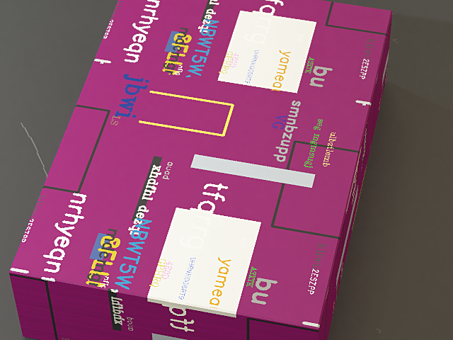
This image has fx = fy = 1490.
Find which of point [300, 277] and point [120, 32] lies farther from the camera.

Point [120, 32].

Are the camera and the box at [207, 174] separated by more than 34cm? Write 1 for yes and 0 for no.

1

Please report the distance between the lens and point [119, 268]. Give it in cm.

74.2cm.

